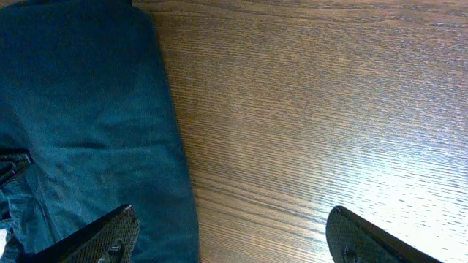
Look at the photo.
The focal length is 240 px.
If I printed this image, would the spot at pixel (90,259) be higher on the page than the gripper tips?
No.

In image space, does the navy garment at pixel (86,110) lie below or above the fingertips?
The navy garment at pixel (86,110) appears above the fingertips in the photo.

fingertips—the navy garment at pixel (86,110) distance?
The fingertips are 0.16 m from the navy garment at pixel (86,110).

